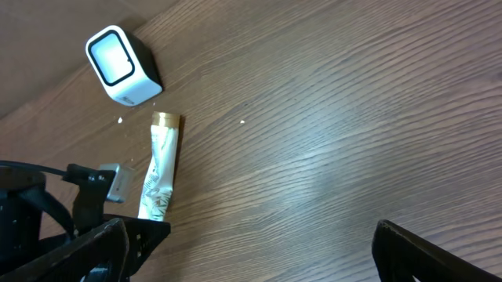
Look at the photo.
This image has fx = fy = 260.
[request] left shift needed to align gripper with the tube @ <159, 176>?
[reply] yes
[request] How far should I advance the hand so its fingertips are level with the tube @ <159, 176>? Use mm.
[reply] 313 mm from the fingertips.
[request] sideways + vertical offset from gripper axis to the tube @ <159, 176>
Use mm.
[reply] You'd move 161 mm left and 178 mm down.
